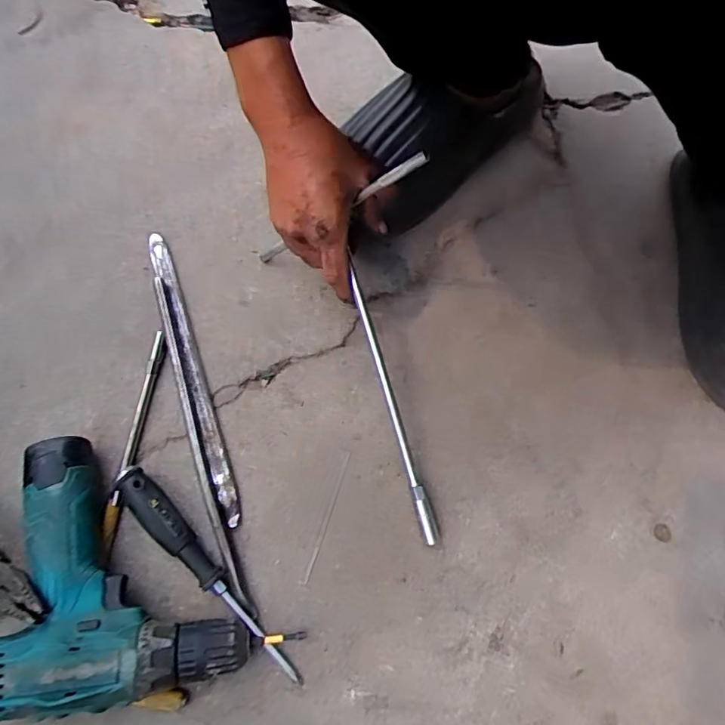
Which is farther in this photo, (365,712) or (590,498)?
(590,498)

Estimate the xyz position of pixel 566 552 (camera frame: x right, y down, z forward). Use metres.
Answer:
(0.171, 0.159, 0.443)

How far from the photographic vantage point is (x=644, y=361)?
19.67 inches

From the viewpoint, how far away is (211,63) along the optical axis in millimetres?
598

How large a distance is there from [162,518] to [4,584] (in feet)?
0.356

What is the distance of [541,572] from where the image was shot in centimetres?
43.6

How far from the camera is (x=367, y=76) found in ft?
1.987

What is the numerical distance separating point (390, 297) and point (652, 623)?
35.3cm

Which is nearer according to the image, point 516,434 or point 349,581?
point 349,581

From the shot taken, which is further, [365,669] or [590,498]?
[590,498]

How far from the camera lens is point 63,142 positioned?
56.3 cm

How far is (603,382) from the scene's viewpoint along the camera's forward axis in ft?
1.612

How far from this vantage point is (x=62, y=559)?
37.8cm

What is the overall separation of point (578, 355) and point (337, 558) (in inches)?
11.34

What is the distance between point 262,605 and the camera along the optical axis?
0.417 m

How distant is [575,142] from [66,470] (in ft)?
1.938

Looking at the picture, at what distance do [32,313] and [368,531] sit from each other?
0.366 meters

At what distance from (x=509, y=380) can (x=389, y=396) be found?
123 millimetres

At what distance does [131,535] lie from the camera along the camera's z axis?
0.428m

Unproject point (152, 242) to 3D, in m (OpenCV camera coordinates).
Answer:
(-0.206, -0.118, 0.517)

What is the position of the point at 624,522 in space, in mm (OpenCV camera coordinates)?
(225, 137, 453)
